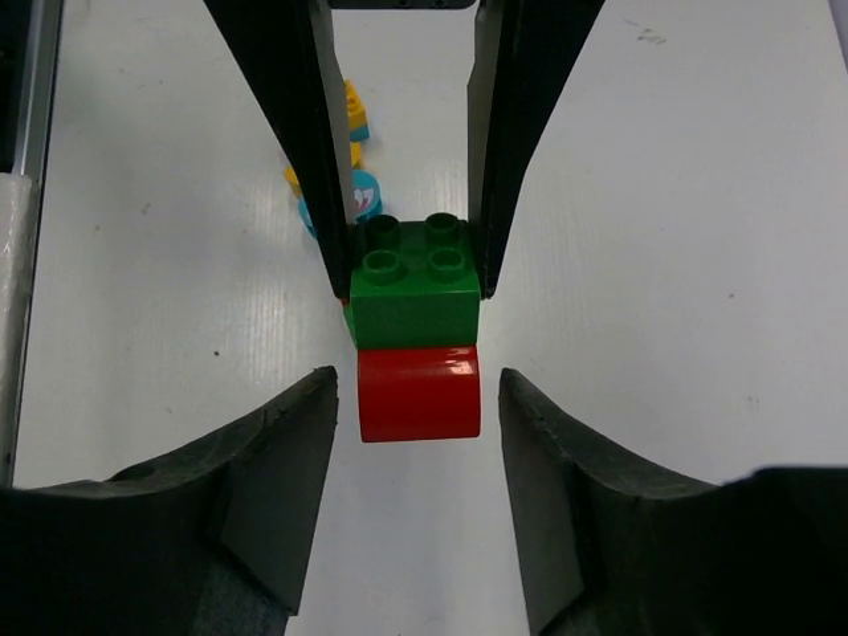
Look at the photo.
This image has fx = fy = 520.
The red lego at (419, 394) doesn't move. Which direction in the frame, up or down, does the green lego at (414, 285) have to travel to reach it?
down
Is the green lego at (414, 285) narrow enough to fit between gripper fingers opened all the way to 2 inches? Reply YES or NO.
YES
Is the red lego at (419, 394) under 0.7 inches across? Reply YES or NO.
NO
